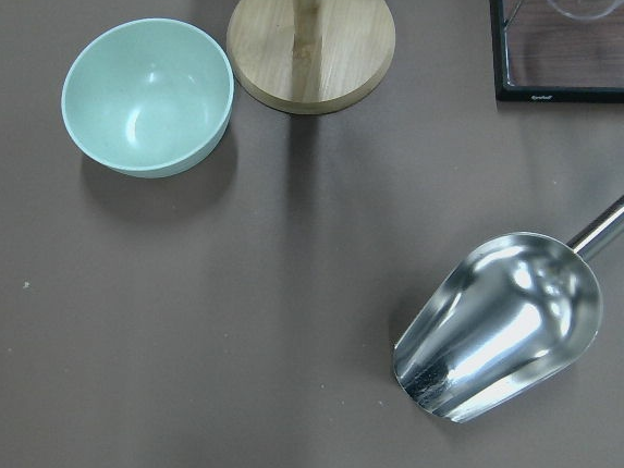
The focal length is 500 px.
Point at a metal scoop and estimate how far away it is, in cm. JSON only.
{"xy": [516, 311], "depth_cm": 36.1}
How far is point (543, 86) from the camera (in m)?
0.414
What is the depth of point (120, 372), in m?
0.388
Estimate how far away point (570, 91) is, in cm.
41.2
